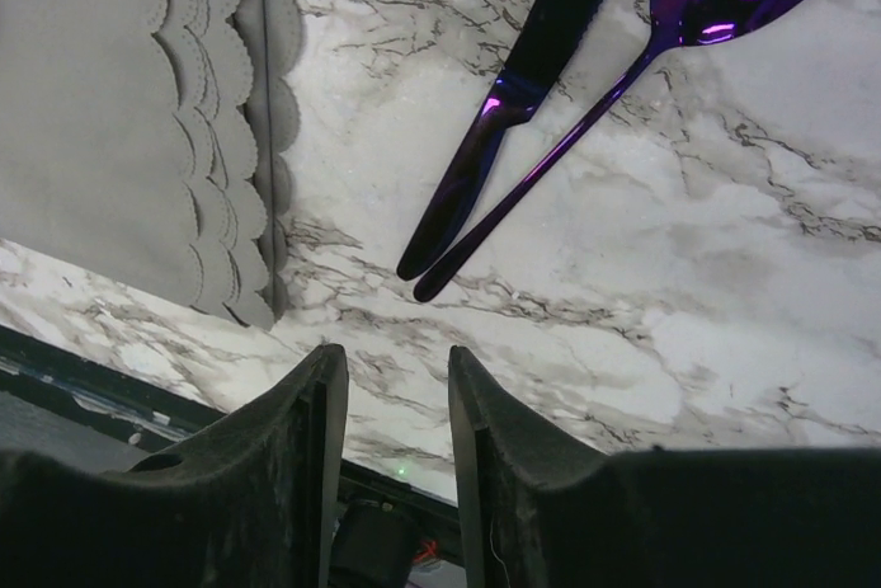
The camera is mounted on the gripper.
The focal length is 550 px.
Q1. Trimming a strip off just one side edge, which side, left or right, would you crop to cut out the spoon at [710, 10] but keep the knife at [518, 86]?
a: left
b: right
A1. b

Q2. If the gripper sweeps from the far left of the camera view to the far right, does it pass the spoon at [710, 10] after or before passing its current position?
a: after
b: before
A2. a

